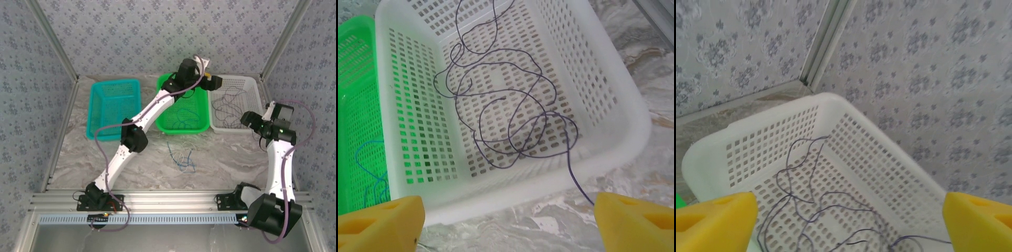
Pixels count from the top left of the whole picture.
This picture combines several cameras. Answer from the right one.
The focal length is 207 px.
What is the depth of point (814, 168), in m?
0.37
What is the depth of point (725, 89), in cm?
38.5
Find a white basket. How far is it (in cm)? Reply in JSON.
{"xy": [834, 102], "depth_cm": 37.2}
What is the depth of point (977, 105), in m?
0.41
